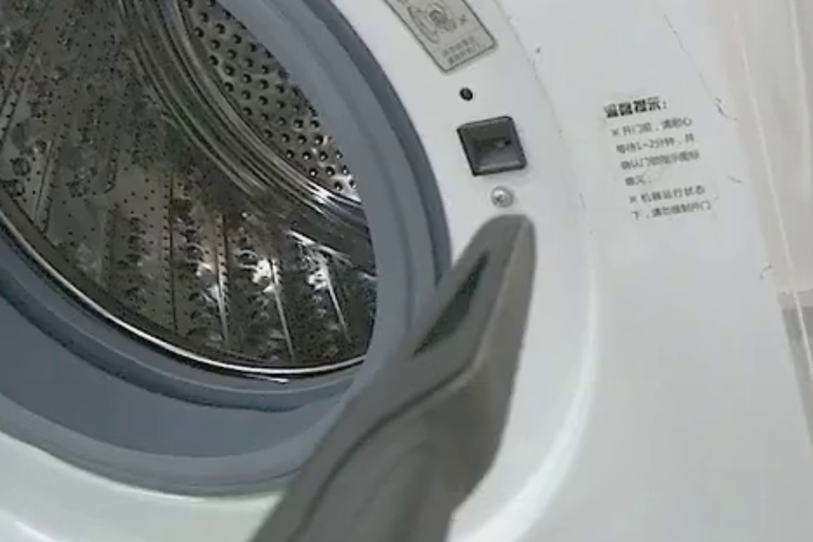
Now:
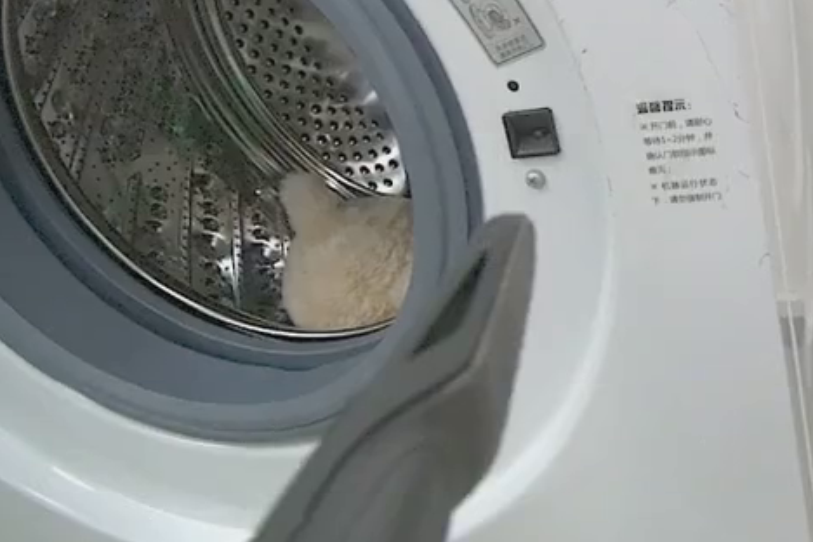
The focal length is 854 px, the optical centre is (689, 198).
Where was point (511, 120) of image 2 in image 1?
[468, 133]
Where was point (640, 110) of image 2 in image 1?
[609, 113]
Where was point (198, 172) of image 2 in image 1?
[179, 199]
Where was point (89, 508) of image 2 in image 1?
out of view
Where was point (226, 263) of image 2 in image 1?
[213, 293]
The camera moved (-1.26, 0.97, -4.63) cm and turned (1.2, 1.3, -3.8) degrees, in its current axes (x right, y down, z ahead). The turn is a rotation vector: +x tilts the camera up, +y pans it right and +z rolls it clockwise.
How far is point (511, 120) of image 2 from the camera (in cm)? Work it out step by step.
In image 1: (468, 133)
Lens distortion: small
Corrected for the turn = (468, 133) rotated by (-1.2, -1.3, 3.8) degrees = (452, 135)
Parallax in x = 452 - 511 = -59 px
Pixels from centre = 452 - 689 = -237 px
Depth = (focal length * move right - pixels from centre * move ahead) / parallax = (854 * (-1.26) - (-237) * (-4.63)) / (-59) = (-1076.04 - 1097.31) / (-59) = -2173.35 / (-59) = 36.8 cm
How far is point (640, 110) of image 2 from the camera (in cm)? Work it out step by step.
In image 1: (609, 113)
Lens distortion: small
Corrected for the turn = (609, 113) rotated by (-1.2, -1.3, 3.8) degrees = (595, 125)
Parallax in x = 595 - 640 = -45 px
Pixels from centre = 595 - 689 = -94 px
Depth = (focal length * move right - pixels from centre * move ahead) / parallax = (854 * (-1.26) - (-94) * (-4.63)) / (-45) = (-1076.04 - 435.22) / (-45) = -1511.26 / (-45) = 33.6 cm
